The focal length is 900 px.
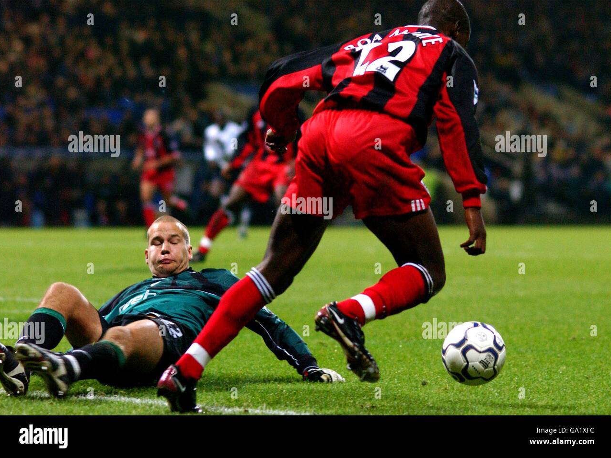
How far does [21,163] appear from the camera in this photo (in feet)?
69.7

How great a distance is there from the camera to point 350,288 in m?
9.23

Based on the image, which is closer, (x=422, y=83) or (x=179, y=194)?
(x=422, y=83)

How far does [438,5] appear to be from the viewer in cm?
421

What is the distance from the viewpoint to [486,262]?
41.5 ft

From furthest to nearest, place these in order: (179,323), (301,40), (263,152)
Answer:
1. (301,40)
2. (263,152)
3. (179,323)

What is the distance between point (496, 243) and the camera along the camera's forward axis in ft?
54.1

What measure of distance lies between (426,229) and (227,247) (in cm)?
1129

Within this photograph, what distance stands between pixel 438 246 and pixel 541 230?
60.1 ft

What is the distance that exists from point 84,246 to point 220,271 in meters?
10.5

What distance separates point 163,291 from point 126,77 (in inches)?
757

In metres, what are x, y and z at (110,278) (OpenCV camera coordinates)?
(-2.13, 0.54, 9.87)

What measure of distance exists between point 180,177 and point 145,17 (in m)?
6.23

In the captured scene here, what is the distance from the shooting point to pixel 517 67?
3096cm

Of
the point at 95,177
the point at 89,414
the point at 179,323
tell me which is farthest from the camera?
the point at 95,177

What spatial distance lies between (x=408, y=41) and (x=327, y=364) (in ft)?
6.80

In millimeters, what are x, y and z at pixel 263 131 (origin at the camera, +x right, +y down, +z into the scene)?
(-607, -1421, 13165)

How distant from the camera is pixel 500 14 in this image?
32.2 meters

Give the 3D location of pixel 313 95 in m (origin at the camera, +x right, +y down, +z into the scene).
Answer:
(0.22, -3.86, 26.03)

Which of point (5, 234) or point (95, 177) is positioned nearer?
point (5, 234)

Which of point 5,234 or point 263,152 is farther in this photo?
point 5,234

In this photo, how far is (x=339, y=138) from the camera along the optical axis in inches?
151

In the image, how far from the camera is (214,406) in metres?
3.91
